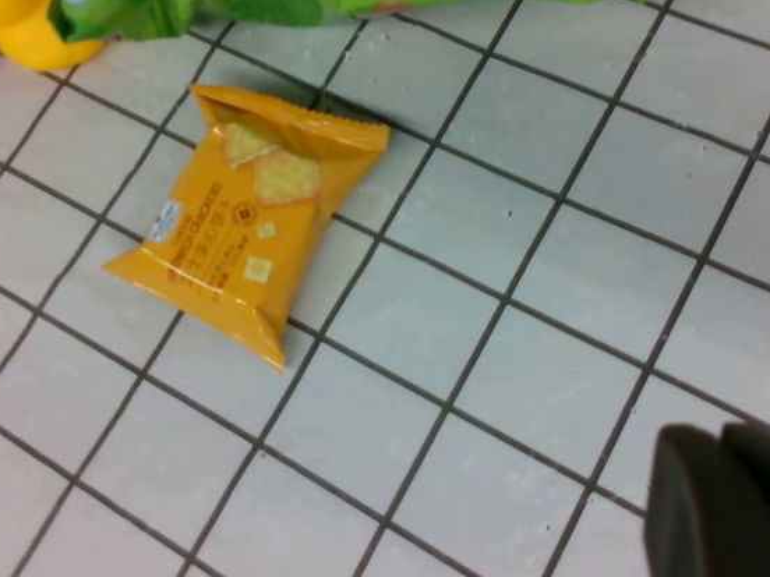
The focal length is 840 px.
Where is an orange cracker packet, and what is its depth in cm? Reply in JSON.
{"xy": [237, 229], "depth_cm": 26.5}
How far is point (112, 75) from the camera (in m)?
0.323
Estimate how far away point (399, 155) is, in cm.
29.2
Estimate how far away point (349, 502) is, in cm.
25.7
